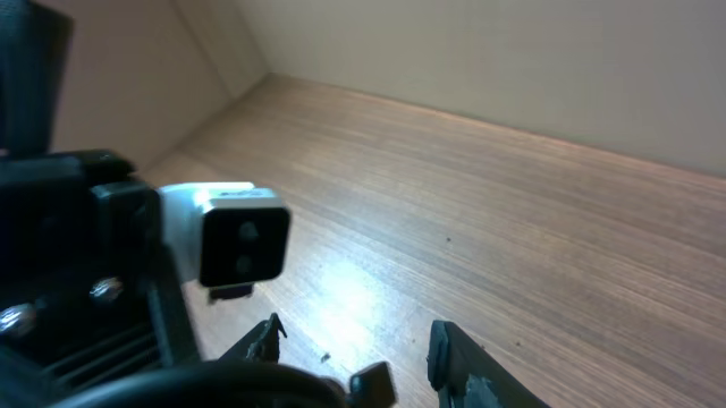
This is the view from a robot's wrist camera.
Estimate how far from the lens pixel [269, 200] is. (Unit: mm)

174

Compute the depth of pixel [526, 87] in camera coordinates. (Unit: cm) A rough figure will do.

45

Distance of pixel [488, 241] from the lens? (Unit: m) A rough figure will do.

0.40

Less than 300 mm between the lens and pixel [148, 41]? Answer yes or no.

No

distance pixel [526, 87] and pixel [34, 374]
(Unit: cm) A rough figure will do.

50

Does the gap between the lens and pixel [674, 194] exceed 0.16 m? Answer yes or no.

Yes

